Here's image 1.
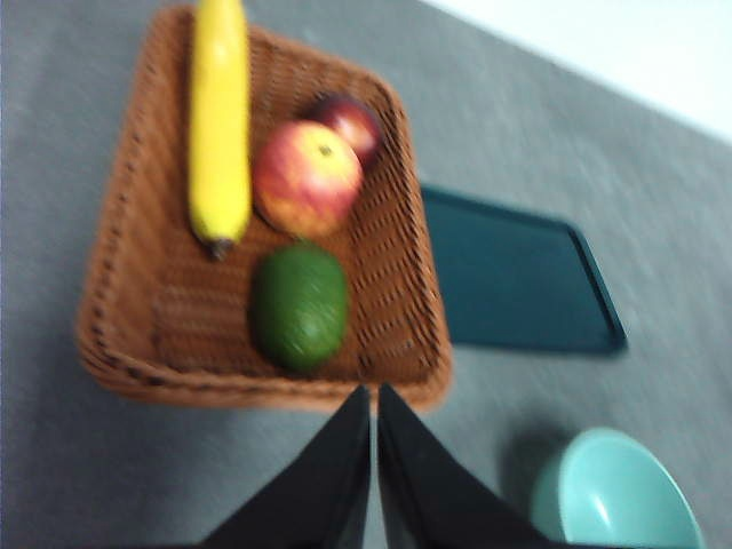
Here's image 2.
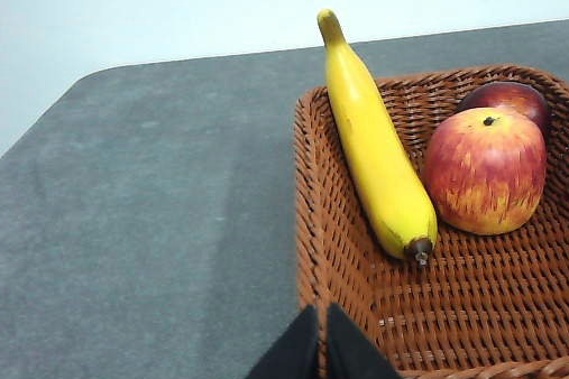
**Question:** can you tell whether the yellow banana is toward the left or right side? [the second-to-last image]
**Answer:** left

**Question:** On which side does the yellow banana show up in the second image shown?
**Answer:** right

